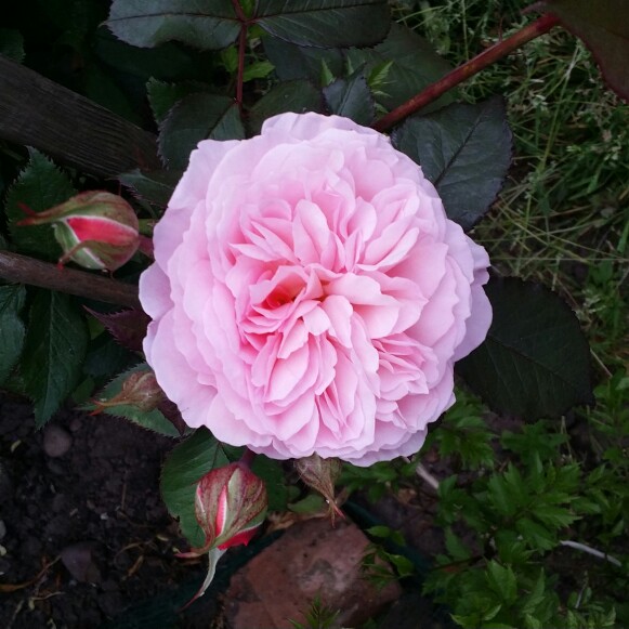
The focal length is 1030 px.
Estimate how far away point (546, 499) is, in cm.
46.1
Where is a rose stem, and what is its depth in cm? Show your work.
Pixel: (468, 71)
Edge pixels: (375, 128), (557, 17)
Span in pixels = sqrt((557 - 375)**2 + (128 - 17)**2) = 213 px
Physical span ~ 6.3 cm
Distance = focal length * physical span / span in pixels = 1030 * 6.3 / 213 = 30.5 cm
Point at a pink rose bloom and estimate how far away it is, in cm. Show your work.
Pixel: (312, 292)
Edge pixels: (221, 143), (406, 451)
Span in pixels = sqrt((406 - 221)**2 + (451 - 143)**2) = 359 px
Physical span ~ 9.5 cm
Distance = focal length * physical span / span in pixels = 1030 * 9.5 / 359 = 27.3 cm
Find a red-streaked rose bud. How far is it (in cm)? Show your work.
Pixel: (227, 512)
Edge pixels: (184, 607), (247, 456)
Span in pixels = sqrt((247 - 184)**2 + (607 - 456)**2) = 164 px
Physical span ~ 4.7 cm
Distance = focal length * physical span / span in pixels = 1030 * 4.7 / 164 = 29.5 cm
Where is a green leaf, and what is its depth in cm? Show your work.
Pixel: (529, 353)
Edge pixels: (512, 277), (544, 416)
Span in pixels = sqrt((544 - 512)**2 + (416 - 277)**2) = 143 px
Physical span ~ 4.8 cm
Distance = focal length * physical span / span in pixels = 1030 * 4.8 / 143 = 34.6 cm
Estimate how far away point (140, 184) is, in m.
0.295
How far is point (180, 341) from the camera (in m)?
0.266
